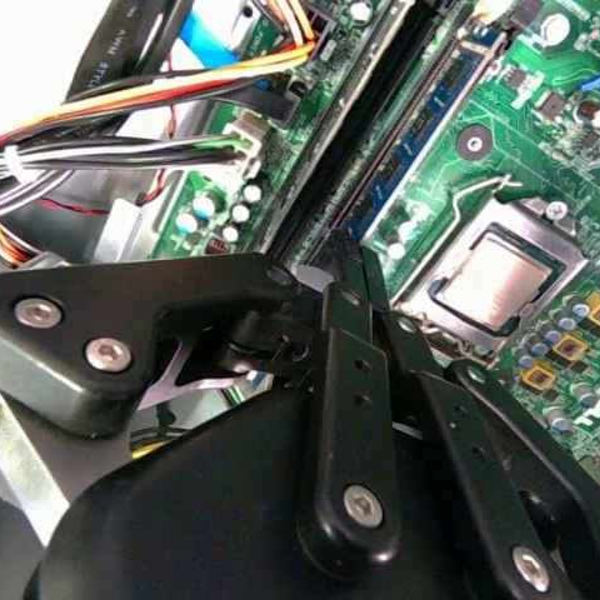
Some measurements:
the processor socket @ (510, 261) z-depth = 18 centimeters
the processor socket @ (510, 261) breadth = 6 centimeters
